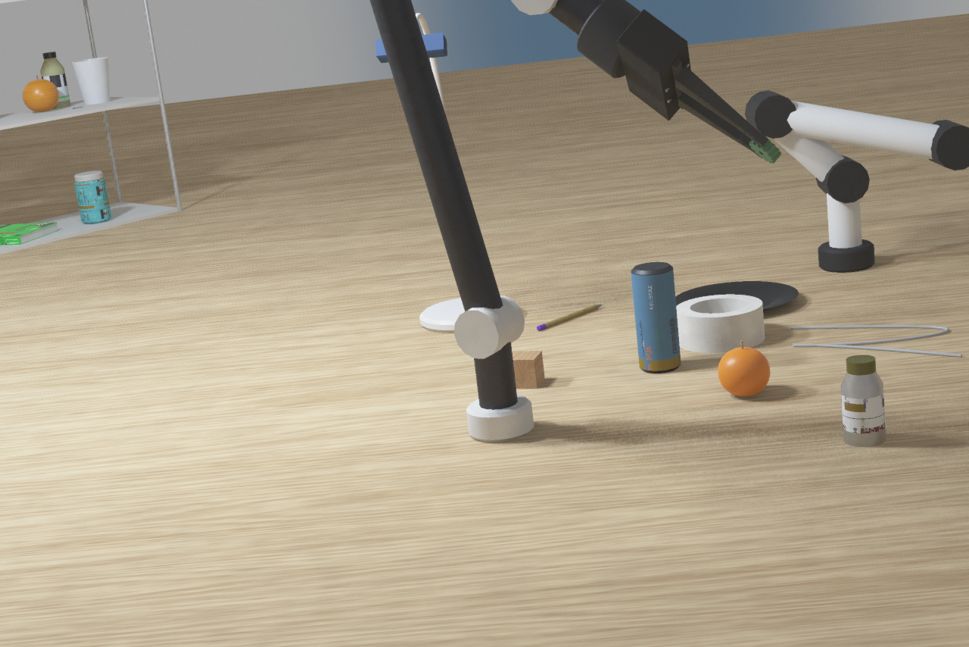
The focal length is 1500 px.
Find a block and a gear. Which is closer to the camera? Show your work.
Block: at (528, 369), depth ≈ 188.8 cm
Gear: at (766, 151), depth ≈ 148.0 cm
Compare the depths: 148.0 < 188.8
Answer: gear
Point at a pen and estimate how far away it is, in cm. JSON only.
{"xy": [568, 317], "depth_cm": 219.0}
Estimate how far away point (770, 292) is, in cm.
218.6
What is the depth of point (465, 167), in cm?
372.3
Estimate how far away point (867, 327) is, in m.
1.983
